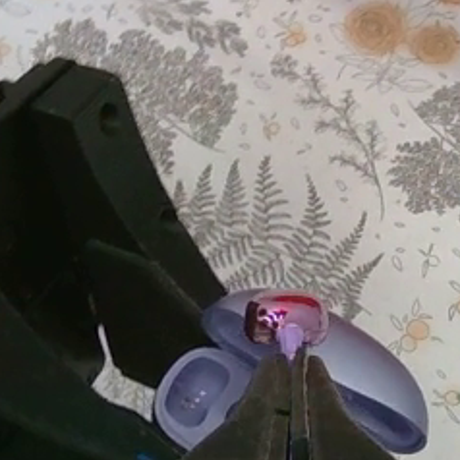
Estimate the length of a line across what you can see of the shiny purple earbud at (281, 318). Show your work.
True size ≈ 1.7 cm
Edge pixels: (249, 302), (323, 339)
Size in pixels = √((323 − 249)² + (339 − 302)²) = 83 px
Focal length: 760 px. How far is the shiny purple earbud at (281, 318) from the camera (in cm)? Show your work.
Depth = focal length × true size / size in pixels = 760 × 1.7 / 83 = 15.6 cm
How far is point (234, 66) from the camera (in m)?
0.497
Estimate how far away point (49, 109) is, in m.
0.172
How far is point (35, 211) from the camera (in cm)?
18.6
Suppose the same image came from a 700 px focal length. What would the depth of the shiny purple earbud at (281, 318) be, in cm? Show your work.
Depth = focal length × true size / size in pixels = 700 × 1.7 / 83 = 14.3 cm
